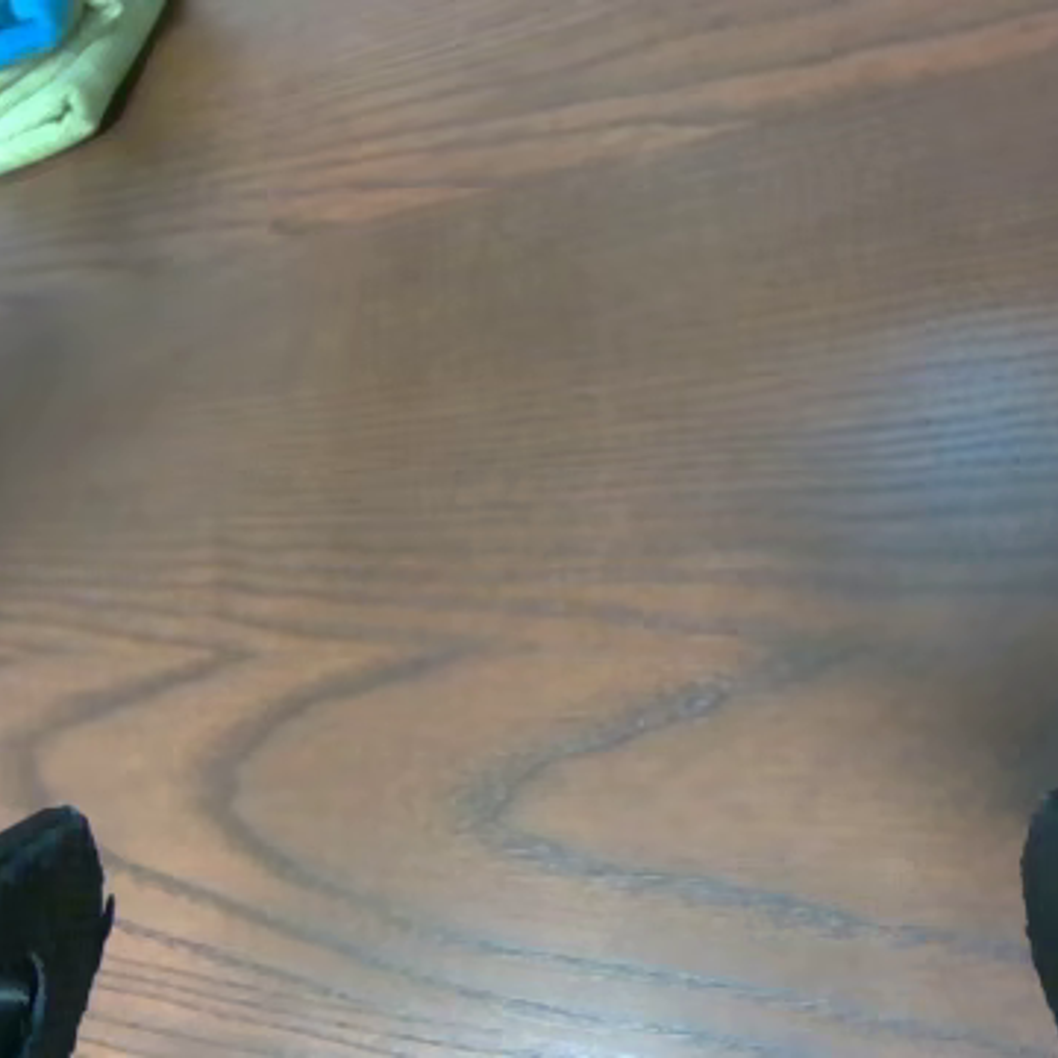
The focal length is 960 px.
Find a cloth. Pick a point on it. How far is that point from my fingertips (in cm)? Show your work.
Where the fingertips would meet: pixel (538, 874), depth: about 9.5 cm
Cloth: pixel (24, 113), depth: about 50.4 cm
Ahead = object depth - fingertip depth = 50.4 - 9.5 = 40.9 cm
Right of the fingertips: about -27.5 cm
Down from the fingertips: about -25.4 cm
Total distance = sqrt(ahead^2 + right^2 + down^2) = sqrt(40.9^2 + (-27.5)^2 + (-25.4)^2) = 55.4 cm
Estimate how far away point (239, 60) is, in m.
0.473
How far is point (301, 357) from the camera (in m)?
0.364
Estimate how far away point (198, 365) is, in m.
0.389
